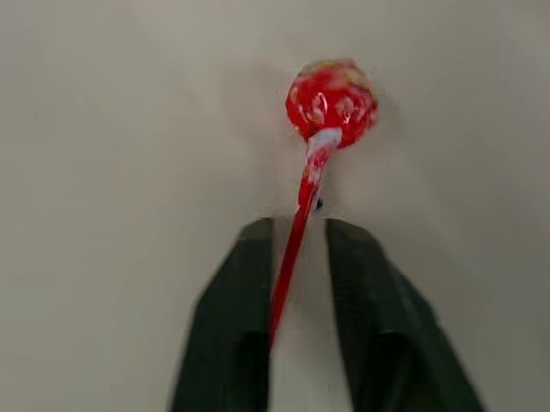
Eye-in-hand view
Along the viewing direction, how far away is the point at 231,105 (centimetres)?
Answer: About 11.2 centimetres
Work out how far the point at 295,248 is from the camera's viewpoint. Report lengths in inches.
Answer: About 3.9 inches
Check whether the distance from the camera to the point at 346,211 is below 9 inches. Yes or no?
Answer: Yes
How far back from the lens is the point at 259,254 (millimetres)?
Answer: About 75 millimetres
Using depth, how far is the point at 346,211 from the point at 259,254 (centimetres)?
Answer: About 4.3 centimetres
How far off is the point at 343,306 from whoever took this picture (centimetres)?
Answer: About 8.0 centimetres
